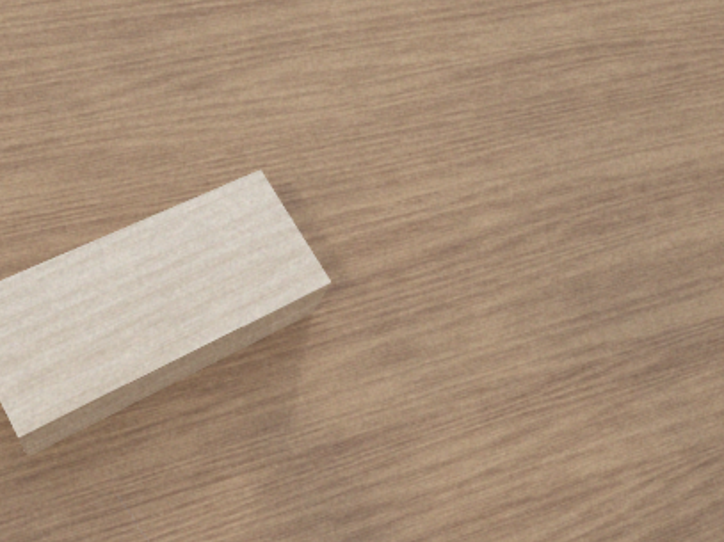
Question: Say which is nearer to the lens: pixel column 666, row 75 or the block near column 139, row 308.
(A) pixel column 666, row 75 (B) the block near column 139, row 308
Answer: B

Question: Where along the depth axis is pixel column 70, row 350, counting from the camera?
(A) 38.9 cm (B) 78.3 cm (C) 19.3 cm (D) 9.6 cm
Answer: C

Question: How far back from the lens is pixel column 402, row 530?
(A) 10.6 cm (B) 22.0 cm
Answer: B

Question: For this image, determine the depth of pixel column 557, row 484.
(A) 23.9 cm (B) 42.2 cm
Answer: A

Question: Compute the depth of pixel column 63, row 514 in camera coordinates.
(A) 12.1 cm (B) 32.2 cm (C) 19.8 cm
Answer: C

